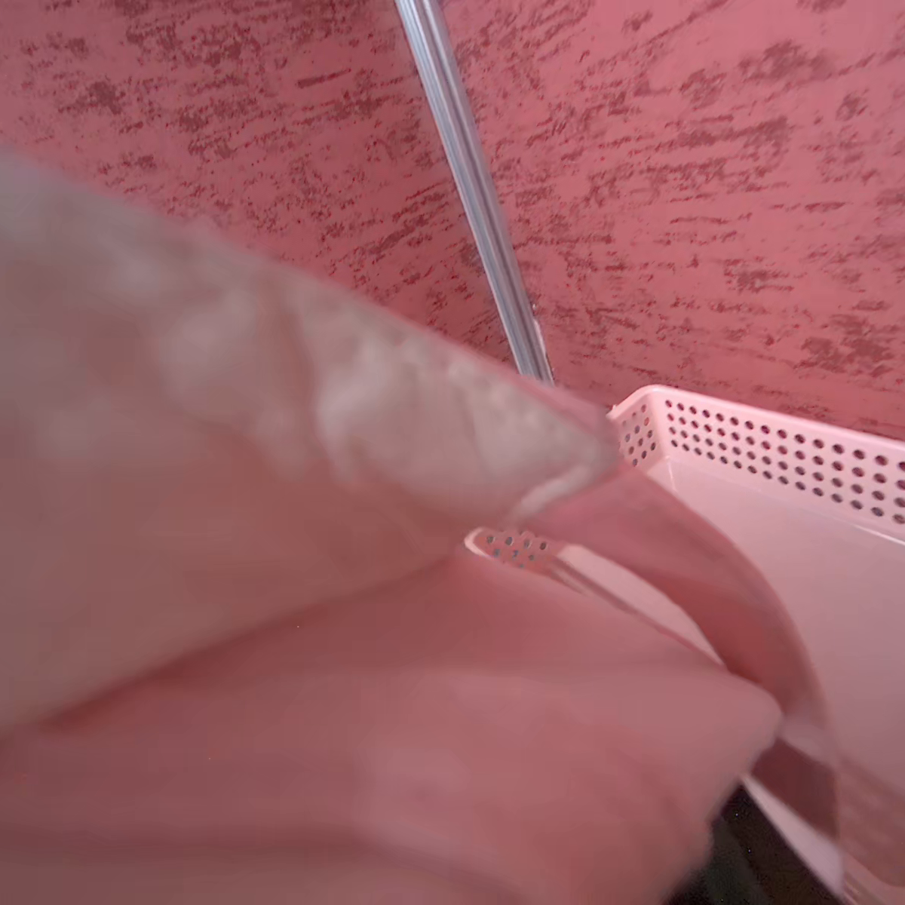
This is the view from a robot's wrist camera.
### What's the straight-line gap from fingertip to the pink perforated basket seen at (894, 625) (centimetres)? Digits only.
36.3

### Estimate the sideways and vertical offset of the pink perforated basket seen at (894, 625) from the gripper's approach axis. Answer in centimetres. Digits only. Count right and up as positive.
[25.6, -16.8]

